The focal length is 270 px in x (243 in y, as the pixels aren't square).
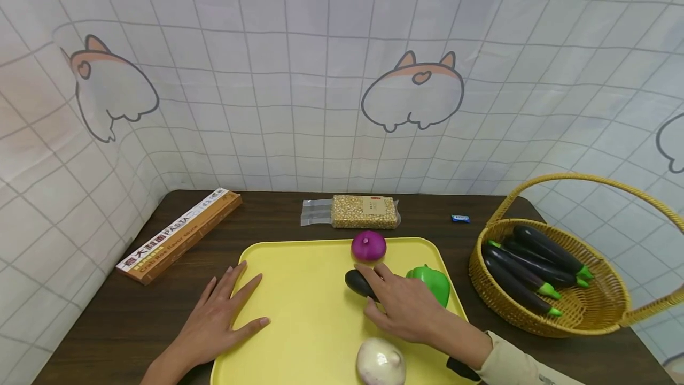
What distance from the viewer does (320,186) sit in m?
0.737

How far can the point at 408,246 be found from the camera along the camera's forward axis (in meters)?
0.599

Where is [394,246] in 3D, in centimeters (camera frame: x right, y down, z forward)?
(11.5, 13.4, 60.0)

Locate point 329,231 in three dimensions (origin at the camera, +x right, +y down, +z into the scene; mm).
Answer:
(-32, 105, 643)

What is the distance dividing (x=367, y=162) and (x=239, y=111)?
0.316 metres

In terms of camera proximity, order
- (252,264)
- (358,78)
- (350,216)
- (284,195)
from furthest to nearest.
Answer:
(284,195) → (350,216) → (252,264) → (358,78)

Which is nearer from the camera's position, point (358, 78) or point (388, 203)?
point (358, 78)

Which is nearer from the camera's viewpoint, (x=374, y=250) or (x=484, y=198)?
(x=374, y=250)

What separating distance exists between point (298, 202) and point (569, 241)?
0.626m

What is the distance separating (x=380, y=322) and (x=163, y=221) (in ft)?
1.793

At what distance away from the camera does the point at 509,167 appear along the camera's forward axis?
2.266ft

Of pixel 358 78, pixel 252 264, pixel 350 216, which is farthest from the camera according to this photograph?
pixel 350 216

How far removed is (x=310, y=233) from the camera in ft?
2.092

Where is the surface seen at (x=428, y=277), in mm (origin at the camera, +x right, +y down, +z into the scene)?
(157, 171, 486)

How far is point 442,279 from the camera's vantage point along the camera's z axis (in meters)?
0.488

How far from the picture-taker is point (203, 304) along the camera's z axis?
47.8cm

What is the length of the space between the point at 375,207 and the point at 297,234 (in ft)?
0.667

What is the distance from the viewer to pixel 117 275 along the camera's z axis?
538 millimetres

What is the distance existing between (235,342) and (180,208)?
1.305 ft

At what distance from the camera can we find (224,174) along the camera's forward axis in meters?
0.694

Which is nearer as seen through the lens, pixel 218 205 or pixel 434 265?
pixel 434 265

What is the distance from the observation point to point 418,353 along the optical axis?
1.422ft

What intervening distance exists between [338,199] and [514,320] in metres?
0.444
